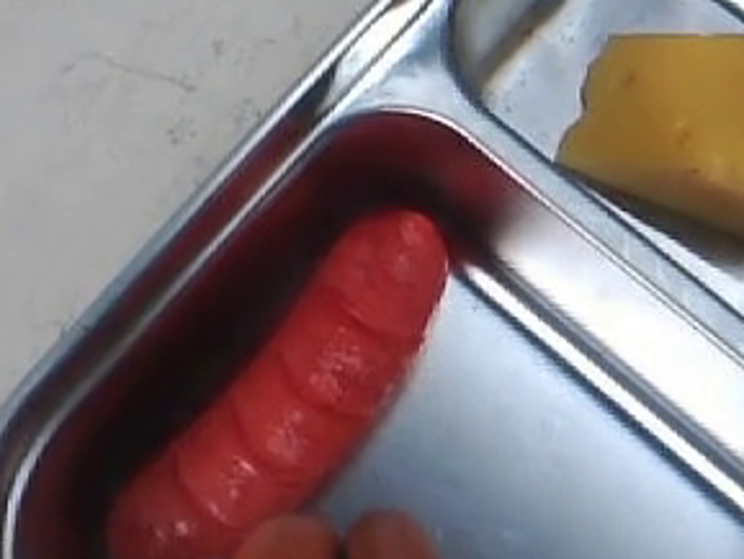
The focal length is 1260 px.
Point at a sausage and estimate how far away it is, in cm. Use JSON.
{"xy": [297, 410], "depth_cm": 25.1}
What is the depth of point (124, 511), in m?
0.255
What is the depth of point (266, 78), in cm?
29.4
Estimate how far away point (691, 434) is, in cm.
26.7
